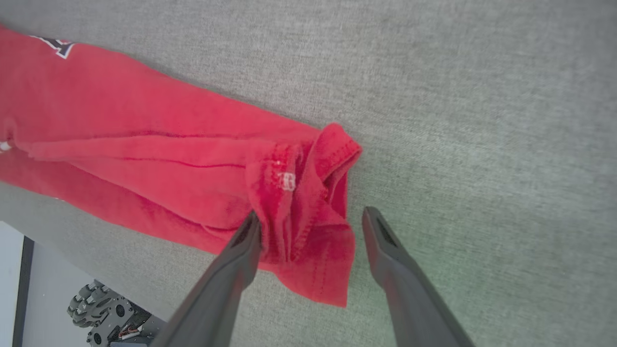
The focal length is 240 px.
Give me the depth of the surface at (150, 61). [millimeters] About 166 mm.
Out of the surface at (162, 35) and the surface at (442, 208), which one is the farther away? The surface at (162, 35).
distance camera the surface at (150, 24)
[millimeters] About 166 mm.
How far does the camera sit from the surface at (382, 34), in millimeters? About 118 mm.
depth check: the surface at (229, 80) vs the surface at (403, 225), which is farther The surface at (229, 80).
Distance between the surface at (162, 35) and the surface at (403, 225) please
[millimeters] About 202 mm.
